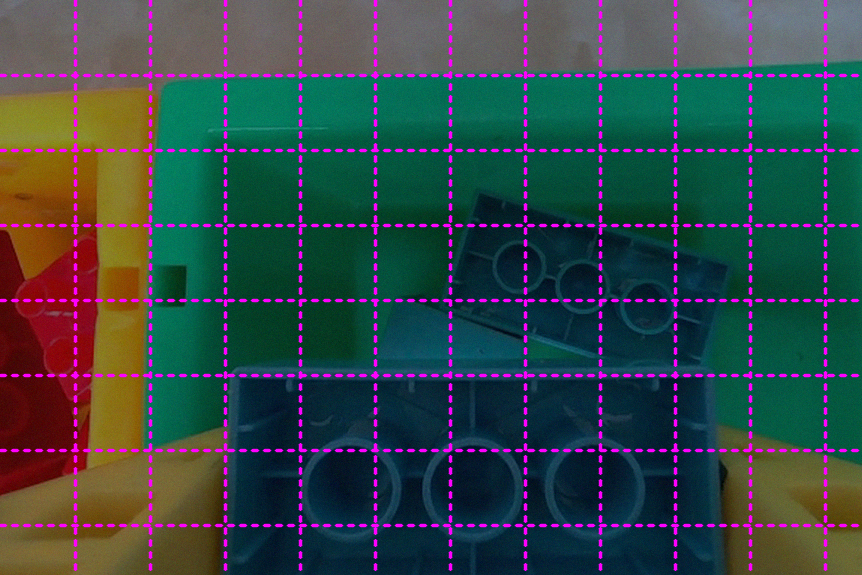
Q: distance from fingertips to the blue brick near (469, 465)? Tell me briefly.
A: Something like 0.6 inches.
